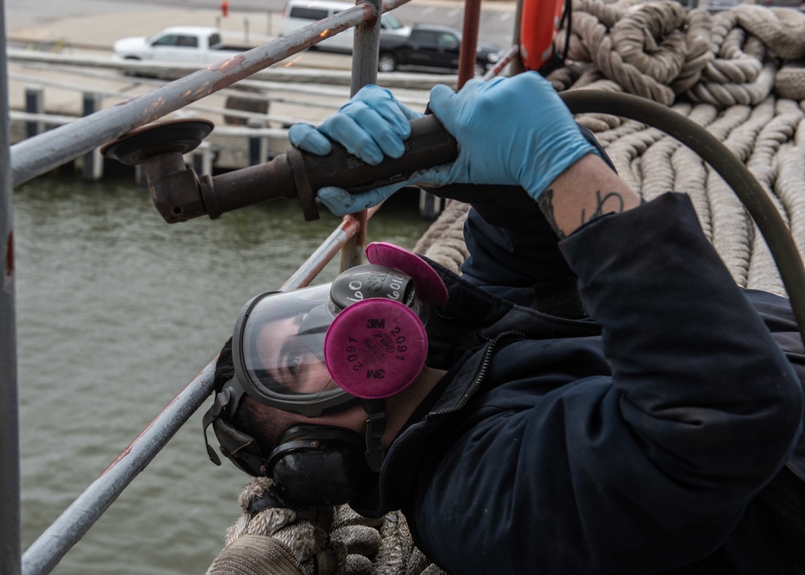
Measured across, the full-face respirator mask comes to 0.17 m.
Between the pneumatic grinder tool and the full-face respirator mask, the one that would be longer end to end is the pneumatic grinder tool.
The pneumatic grinder tool at (265,175) lies at a distance from the full-face respirator mask at (328,370) of about 0.21 m.
